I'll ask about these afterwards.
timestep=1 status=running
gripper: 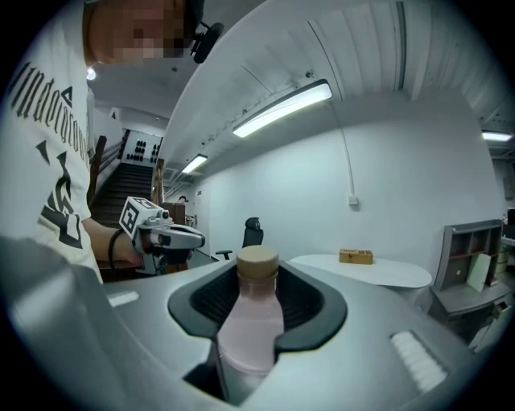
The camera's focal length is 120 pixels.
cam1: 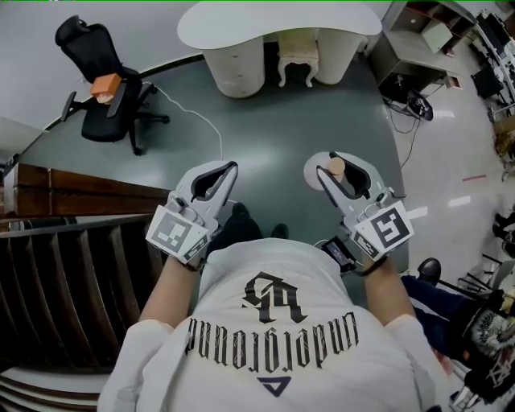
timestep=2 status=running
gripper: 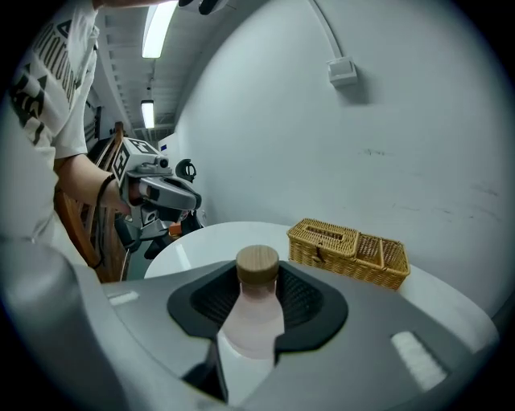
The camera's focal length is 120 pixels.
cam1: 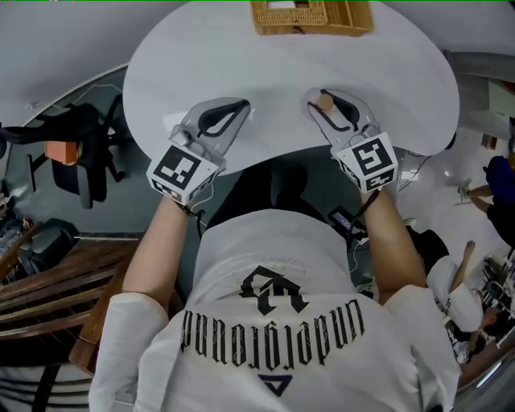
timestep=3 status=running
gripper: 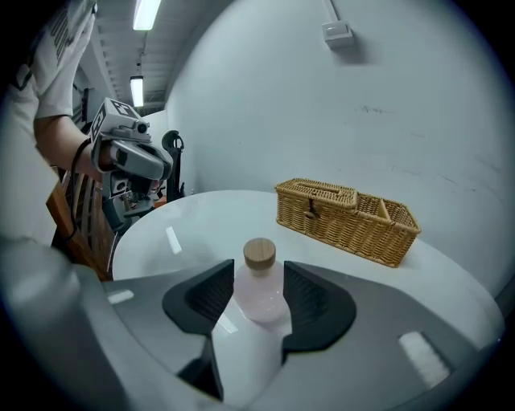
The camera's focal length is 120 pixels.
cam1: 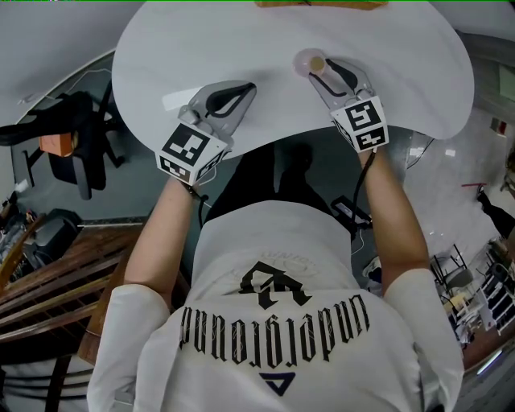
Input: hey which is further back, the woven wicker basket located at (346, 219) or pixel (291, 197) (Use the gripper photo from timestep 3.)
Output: pixel (291, 197)
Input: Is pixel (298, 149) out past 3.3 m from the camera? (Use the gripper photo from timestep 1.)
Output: no
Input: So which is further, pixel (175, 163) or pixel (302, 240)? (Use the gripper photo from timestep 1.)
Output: pixel (175, 163)
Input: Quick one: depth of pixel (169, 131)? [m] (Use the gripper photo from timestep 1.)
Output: 1.42 m
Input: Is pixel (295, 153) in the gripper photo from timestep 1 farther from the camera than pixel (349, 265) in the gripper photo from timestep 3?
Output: yes
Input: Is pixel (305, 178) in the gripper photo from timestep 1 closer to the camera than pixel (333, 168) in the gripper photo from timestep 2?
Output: no
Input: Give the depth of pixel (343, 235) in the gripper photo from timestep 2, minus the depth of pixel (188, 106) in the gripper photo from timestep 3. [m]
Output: -0.68 m
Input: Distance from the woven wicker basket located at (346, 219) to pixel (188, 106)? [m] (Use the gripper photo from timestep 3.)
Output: 1.59 m
